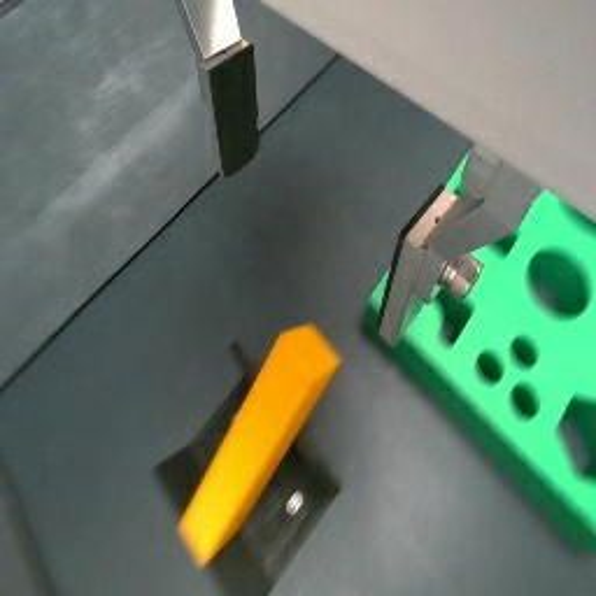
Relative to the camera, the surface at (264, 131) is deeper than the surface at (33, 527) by 0.126 m.
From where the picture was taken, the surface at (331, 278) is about 0.392 m away.
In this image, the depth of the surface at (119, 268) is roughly 0.411 m.
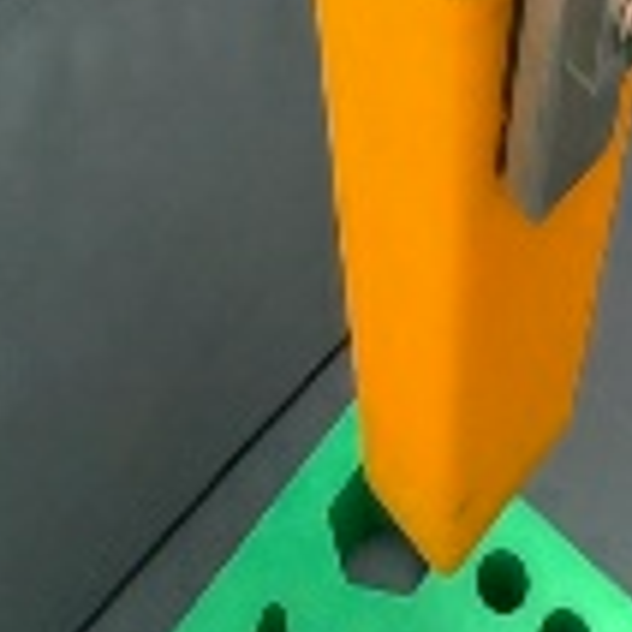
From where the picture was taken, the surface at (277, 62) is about 0.487 m away.
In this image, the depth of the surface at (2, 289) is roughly 0.426 m.
